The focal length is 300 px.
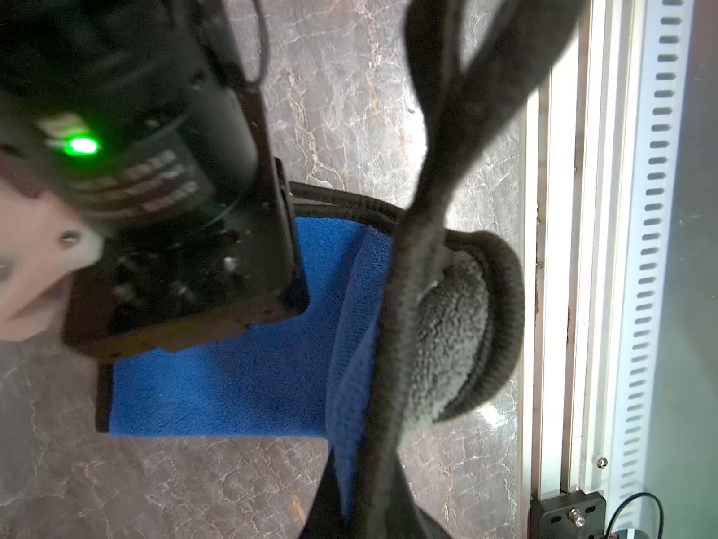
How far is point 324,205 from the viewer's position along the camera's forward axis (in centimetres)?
18.6

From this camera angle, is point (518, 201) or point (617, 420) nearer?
point (518, 201)

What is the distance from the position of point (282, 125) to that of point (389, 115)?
0.220ft

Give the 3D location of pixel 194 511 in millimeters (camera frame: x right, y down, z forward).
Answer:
(-118, 163, 220)

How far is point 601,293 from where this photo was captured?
242 mm

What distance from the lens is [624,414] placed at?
0.880 ft

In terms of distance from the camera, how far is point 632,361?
259mm

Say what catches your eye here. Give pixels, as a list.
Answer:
- dishcloth (238, 383)
- grey underside (448, 326)

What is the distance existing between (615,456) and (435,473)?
0.177 m

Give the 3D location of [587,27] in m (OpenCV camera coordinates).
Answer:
(0.156, -0.155, 0.201)

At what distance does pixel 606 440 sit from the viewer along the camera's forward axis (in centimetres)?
26.8

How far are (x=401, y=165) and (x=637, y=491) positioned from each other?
1.211 ft

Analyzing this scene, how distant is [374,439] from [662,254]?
0.308 m

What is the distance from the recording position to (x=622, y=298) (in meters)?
0.246

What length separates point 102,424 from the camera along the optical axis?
0.186 metres

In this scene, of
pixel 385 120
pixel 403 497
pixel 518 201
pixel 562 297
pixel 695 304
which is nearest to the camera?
pixel 403 497

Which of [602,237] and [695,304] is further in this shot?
[695,304]

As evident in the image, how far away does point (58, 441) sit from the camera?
7.72 inches
